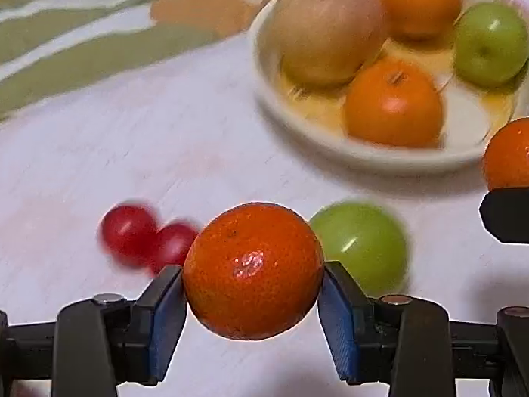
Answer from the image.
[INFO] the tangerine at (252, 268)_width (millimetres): 35
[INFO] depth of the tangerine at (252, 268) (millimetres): 132
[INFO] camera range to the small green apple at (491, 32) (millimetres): 323
